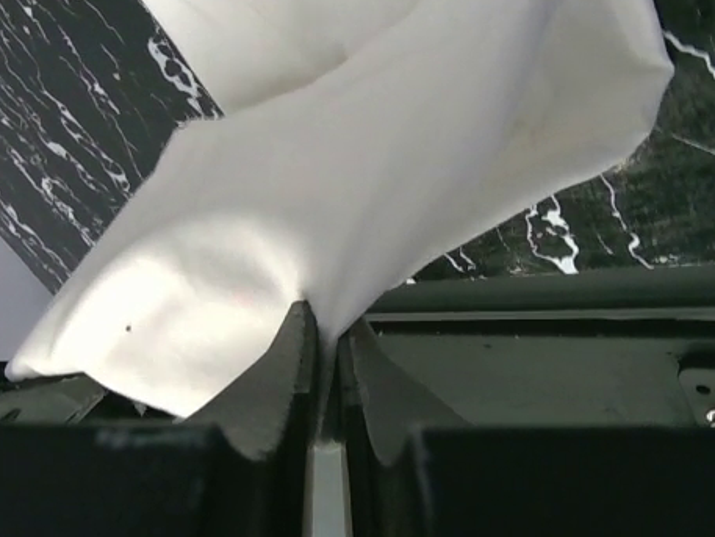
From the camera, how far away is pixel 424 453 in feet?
0.14

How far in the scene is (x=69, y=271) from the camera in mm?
717

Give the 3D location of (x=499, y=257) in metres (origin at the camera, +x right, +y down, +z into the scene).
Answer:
(0.076, -0.006, 0.332)

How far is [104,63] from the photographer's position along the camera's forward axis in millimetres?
404

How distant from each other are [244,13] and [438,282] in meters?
0.19

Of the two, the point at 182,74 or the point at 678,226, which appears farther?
the point at 182,74

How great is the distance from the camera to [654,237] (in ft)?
0.90

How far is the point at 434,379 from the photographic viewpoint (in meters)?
0.44

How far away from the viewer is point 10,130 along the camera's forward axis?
553 mm

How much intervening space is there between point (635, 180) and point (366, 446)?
0.745 feet

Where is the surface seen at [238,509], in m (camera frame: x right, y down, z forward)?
(-0.009, 0.019, 0.049)

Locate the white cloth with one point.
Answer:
(344, 149)

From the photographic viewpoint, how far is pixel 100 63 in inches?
15.99

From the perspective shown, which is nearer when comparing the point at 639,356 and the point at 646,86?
the point at 646,86

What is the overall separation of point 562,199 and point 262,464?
0.843 ft

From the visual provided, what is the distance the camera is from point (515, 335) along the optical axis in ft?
1.21

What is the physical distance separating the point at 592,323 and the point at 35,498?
12.99 inches

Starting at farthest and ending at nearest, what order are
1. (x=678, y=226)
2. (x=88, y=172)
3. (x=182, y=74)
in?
1. (x=88, y=172)
2. (x=182, y=74)
3. (x=678, y=226)
